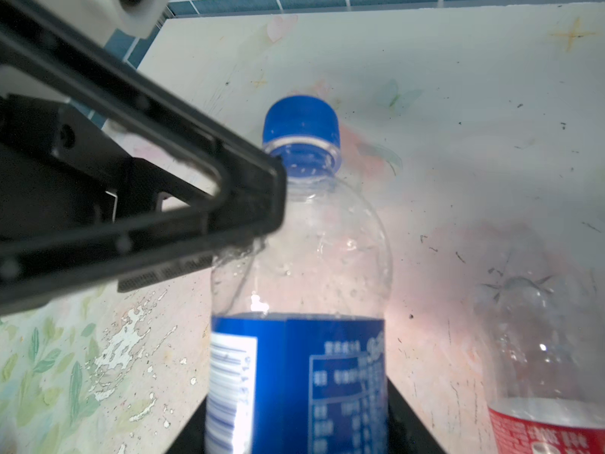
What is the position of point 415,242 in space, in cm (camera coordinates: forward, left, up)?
(22.6, -9.9, -1.3)

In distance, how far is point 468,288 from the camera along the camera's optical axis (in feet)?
0.660

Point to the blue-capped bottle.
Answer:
[299, 235]

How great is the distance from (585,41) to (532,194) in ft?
0.469

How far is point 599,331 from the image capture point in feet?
0.548

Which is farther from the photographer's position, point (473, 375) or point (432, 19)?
point (432, 19)

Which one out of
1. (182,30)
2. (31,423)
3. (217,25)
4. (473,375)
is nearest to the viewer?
(473,375)

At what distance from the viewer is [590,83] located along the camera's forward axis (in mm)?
219

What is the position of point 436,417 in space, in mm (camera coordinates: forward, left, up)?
(181, -97, -129)

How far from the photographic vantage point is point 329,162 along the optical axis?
0.271 feet

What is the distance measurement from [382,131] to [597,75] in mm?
170

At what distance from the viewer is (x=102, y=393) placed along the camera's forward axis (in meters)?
0.296

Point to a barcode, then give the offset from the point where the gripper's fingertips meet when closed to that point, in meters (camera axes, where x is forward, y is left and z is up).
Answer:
[231,388], offset (-0.036, 0.014, 0.020)

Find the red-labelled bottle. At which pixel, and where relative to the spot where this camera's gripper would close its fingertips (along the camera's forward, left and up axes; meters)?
(566,428), offset (0.024, -0.125, -0.033)

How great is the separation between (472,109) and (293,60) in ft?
0.764

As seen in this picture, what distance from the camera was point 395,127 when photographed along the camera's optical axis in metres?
0.270

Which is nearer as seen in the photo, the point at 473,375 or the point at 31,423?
the point at 473,375

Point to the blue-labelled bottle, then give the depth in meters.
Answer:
(295, 377), 0.052 meters

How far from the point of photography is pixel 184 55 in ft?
1.544

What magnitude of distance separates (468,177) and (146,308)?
377 millimetres

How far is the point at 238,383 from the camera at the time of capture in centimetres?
5.5
